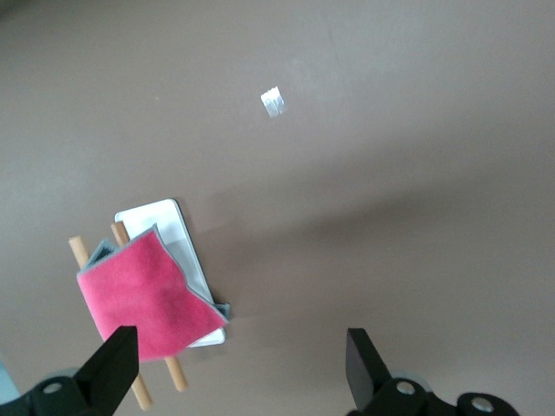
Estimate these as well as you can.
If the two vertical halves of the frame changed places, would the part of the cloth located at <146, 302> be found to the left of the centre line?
no
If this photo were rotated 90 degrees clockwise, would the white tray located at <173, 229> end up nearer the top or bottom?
top
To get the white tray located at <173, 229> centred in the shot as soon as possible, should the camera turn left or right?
left
